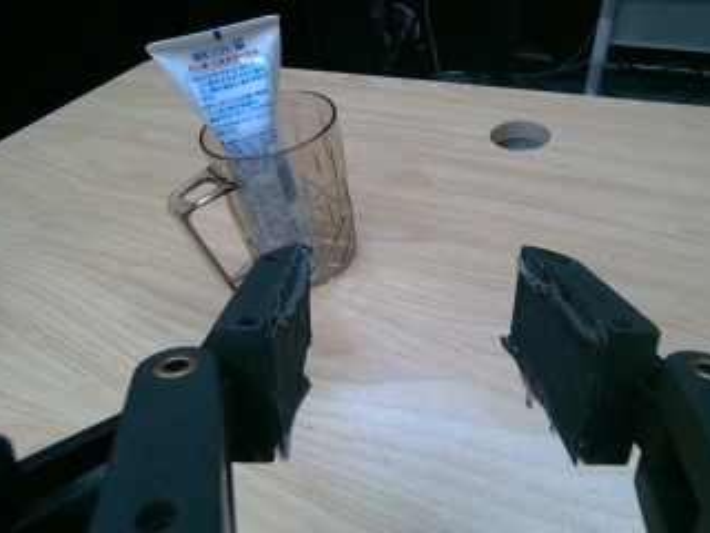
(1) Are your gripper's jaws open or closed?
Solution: Open
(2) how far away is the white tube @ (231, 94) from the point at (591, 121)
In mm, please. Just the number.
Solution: 316
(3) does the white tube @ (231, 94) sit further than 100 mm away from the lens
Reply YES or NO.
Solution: YES
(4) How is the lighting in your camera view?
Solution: The tabletop is evenly lit, while the background behind it is dark.
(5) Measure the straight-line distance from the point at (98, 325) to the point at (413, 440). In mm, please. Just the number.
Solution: 220
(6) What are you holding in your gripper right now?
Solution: Nothing
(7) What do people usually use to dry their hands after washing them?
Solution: A towel
